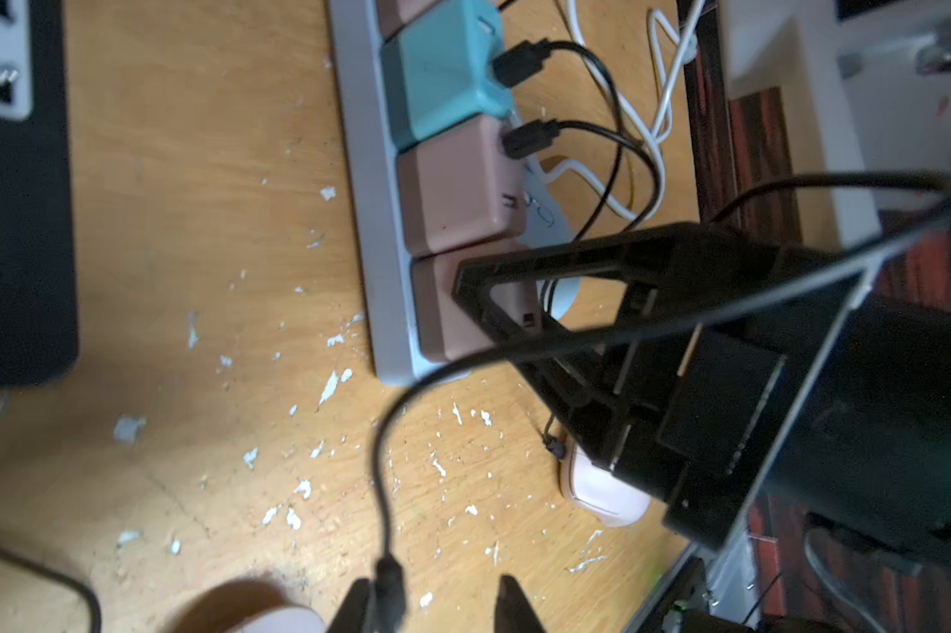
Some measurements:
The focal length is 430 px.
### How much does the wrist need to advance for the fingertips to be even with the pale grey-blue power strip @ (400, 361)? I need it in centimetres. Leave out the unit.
10.8

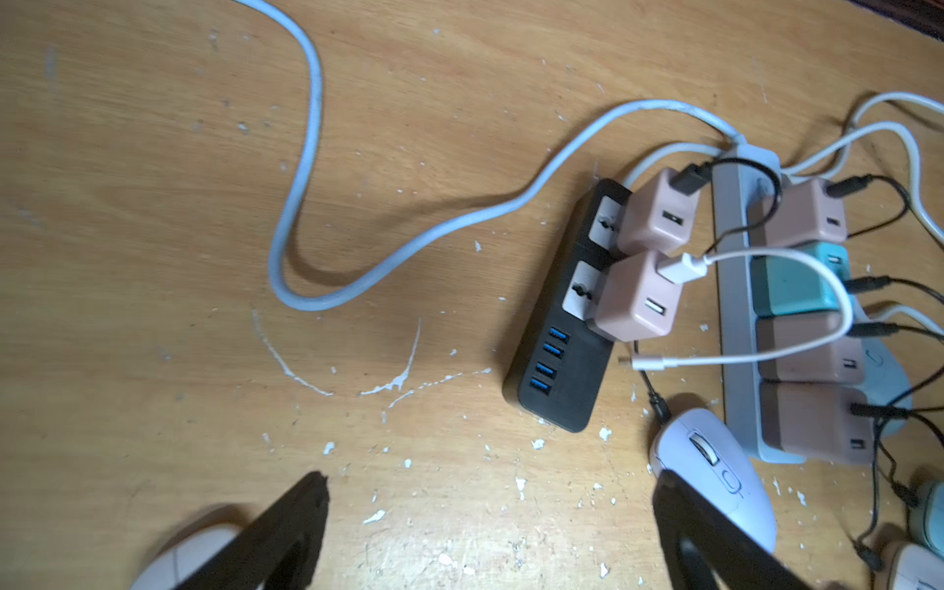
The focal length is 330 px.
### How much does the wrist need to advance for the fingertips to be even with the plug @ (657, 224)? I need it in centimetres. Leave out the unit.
11.9

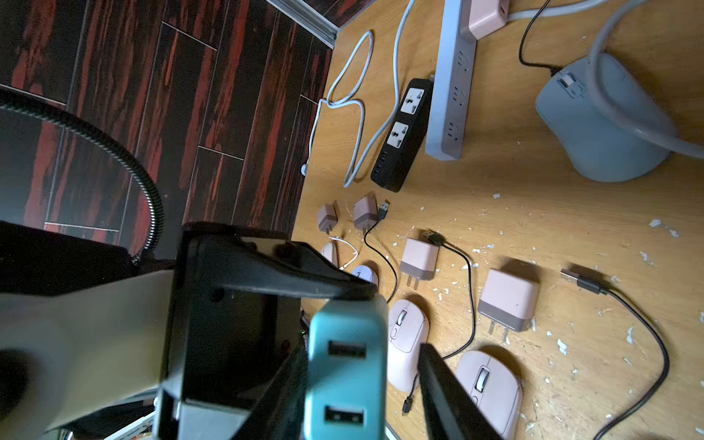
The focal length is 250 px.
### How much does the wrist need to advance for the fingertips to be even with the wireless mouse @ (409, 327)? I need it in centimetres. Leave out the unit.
15.8

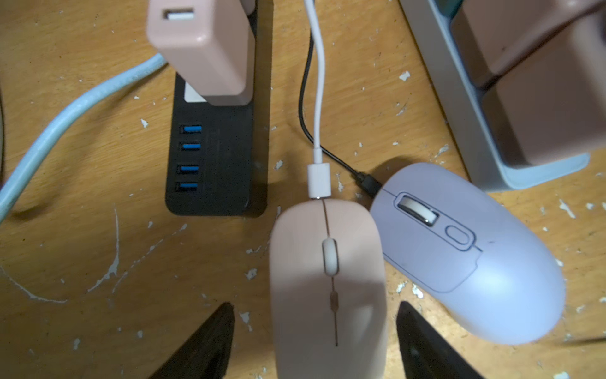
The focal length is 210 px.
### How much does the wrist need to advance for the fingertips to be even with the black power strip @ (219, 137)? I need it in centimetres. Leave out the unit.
5.3

